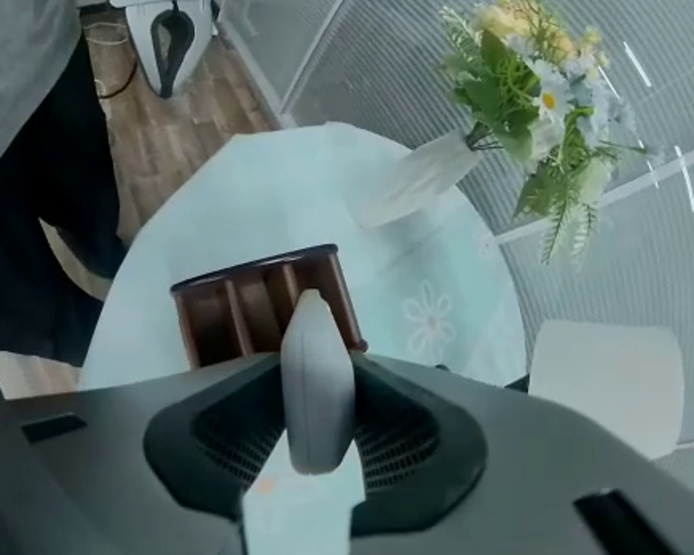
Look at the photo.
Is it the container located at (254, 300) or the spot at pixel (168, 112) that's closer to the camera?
The container located at (254, 300).

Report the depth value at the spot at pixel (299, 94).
1.022 meters.

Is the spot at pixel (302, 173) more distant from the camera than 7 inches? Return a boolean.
True

